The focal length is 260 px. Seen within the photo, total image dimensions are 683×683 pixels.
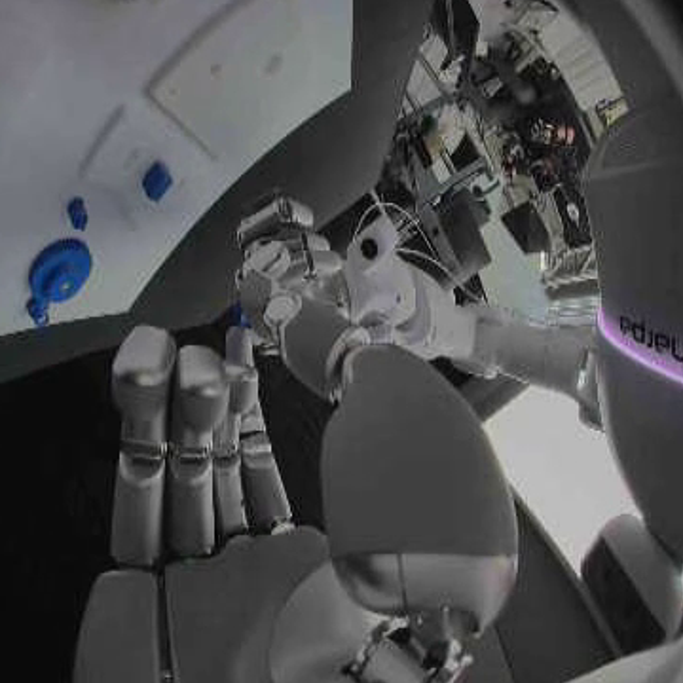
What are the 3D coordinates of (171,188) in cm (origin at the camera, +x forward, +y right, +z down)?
(19.4, -15.4, -12.4)

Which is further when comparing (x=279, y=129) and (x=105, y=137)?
(x=279, y=129)

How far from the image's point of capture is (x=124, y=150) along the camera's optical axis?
0.12m

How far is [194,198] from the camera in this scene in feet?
0.77

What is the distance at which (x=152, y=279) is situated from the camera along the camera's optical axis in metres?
0.30

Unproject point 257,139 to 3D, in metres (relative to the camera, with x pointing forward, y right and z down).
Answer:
(0.233, -0.081, -0.175)

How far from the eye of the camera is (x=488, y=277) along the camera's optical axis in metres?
3.46

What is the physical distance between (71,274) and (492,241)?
4202mm

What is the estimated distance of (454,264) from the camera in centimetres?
123.2

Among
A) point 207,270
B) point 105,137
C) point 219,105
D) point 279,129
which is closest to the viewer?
point 105,137

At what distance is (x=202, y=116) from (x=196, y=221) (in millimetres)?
145

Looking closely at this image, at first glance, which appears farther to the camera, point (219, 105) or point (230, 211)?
point (230, 211)

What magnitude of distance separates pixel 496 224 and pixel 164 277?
4.12m

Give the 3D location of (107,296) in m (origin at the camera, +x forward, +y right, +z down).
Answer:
(0.228, -0.284, -0.056)

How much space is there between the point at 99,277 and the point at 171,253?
10.7cm

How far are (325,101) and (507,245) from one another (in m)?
4.02

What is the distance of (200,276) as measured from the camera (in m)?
0.42

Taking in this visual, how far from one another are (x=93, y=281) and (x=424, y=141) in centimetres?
153.0

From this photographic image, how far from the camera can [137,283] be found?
270mm

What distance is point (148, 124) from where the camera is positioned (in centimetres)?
12.4

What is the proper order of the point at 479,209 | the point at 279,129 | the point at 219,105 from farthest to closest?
the point at 479,209 → the point at 279,129 → the point at 219,105

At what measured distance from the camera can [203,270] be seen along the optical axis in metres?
0.41
